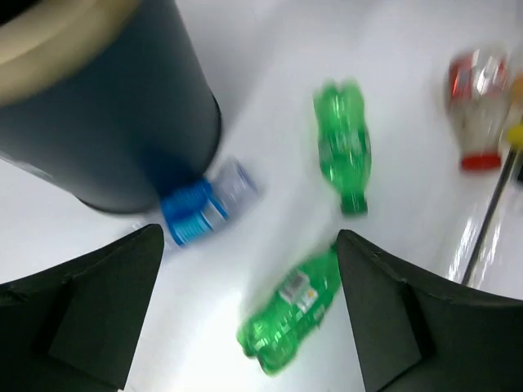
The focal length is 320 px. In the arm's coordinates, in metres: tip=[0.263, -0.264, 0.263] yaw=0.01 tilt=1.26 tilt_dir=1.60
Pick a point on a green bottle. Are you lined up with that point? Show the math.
Green bottle: at (271, 335)
Going straight down, the gripper lands at: (272, 288)
Gap right in the picture ≈ 0.001 m
Gap up in the picture ≈ -0.049 m
Picture right, in the arm's axes = (cos(yaw), sin(yaw)) = (cos(0.01), sin(0.01)) = (1.000, 0.010)
Picture up, in the arm's axes = (-sin(yaw), cos(yaw)) = (-0.010, 1.000)
Move = gap right * picture right + gap up * picture up = 0.001 * (1.000, 0.010) + (-0.049) * (-0.010, 1.000) = (0.001, -0.049) m
Goal = tip + move = (0.263, -0.264) + (0.001, -0.049) = (0.264, -0.313) m
Distance to move = sqrt(0.001^2 + (-0.049)^2) = 0.049 m
Lined up (within 0.02 m)? 0.049 >= 0.02, so no
